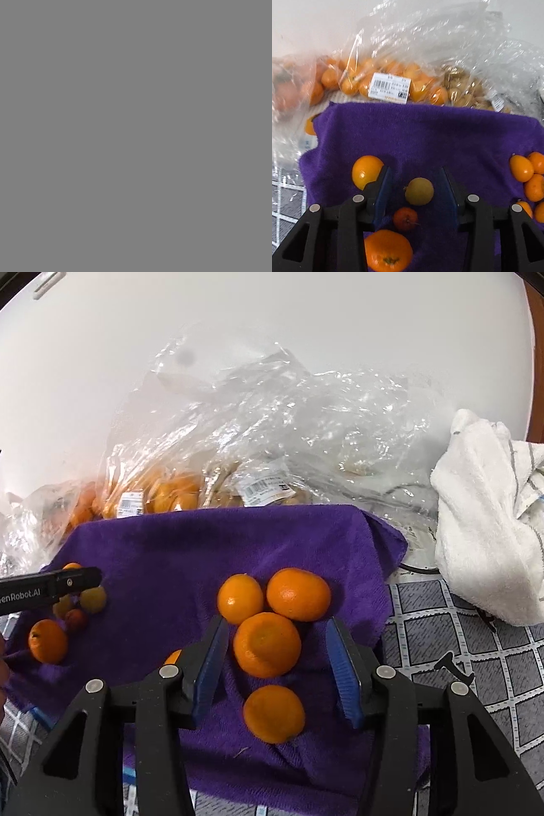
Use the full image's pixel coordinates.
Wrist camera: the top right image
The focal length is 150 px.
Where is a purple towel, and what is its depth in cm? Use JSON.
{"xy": [430, 133], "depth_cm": 18.2}
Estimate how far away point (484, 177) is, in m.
0.17
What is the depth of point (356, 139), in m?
0.15
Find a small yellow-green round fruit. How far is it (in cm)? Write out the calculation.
Position in the image: (419, 191)
Endpoints: (405, 191), (434, 191)
Size in the image = 434 − 405 = 29 px
True size ≈ 2.7 cm
Depth = focal length × true size ÷ size in the image = 150 × 2.7 ÷ 29 = 14.0 cm
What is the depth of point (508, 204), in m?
0.15
